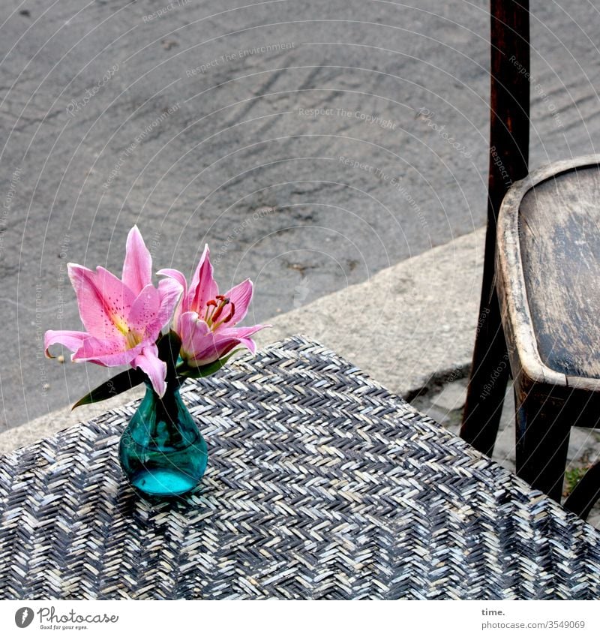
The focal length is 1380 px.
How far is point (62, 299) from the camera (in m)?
2.58
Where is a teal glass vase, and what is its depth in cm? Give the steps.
Pixel: (163, 446)
Edge pixels: (165, 497), (168, 383)
Apparent size = √((168 − 165)² + (497 − 383)²) = 114 px
Physical size ≈ 12.6 cm
Depth = focal length × physical size ÷ apparent size = 1380 × 12.6 ÷ 114 = 152.5 cm
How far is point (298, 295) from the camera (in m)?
2.62
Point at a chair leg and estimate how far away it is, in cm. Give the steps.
Pixel: (486, 380)
Edge pixels: (480, 450), (495, 289)
Apparent size = √((495 − 480)² + (450 − 289)²) = 162 px
Physical size ≈ 23.2 cm
Depth = focal length × physical size ÷ apparent size = 1380 × 23.2 ÷ 162 = 197.6 cm
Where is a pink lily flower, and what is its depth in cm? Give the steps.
Pixel: (121, 314)
Edge pixels: (113, 365), (136, 226)
Apparent size = √((136 − 113)² + (365 − 226)²) = 141 px
Physical size ≈ 14.8 cm
Depth = focal length × physical size ÷ apparent size = 1380 × 14.8 ÷ 141 = 144.9 cm
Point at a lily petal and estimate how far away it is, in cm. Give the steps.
Pixel: (100, 300)
Edge pixels: (75, 263), (118, 335)
Apparent size = √((118 − 75)² + (335 − 263)²) = 84 px
Physical size ≈ 8.8 cm
Depth = focal length × physical size ÷ apparent size = 1380 × 8.8 ÷ 84 = 144.6 cm
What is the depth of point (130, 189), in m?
2.85
